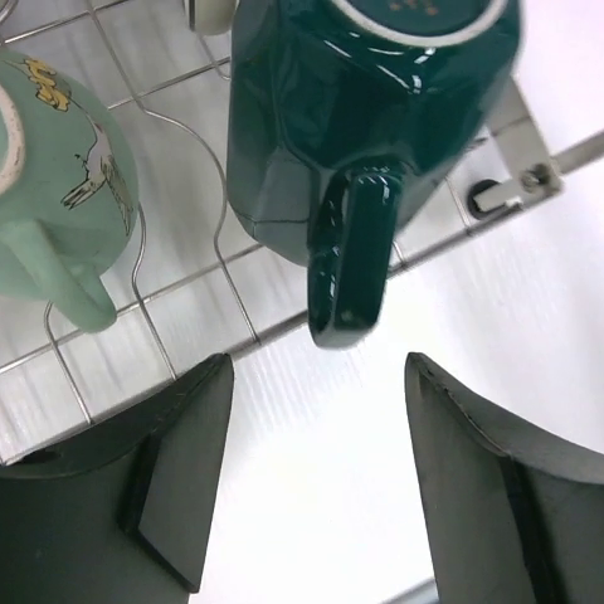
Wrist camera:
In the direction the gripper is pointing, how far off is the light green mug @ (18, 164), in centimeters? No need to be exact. Approximately 4 centimeters.
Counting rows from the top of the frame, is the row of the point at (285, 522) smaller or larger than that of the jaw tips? The row number is larger for the point at (285, 522).
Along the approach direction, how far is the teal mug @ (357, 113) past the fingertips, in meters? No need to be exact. 0.03 meters or so.
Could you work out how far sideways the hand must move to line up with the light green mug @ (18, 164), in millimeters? Roughly 89 millimeters left for the light green mug @ (18, 164).
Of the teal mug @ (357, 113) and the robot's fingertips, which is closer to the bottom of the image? The robot's fingertips are nearer the bottom of the image than the teal mug @ (357, 113).
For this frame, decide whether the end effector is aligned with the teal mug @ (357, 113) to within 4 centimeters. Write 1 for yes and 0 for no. 0
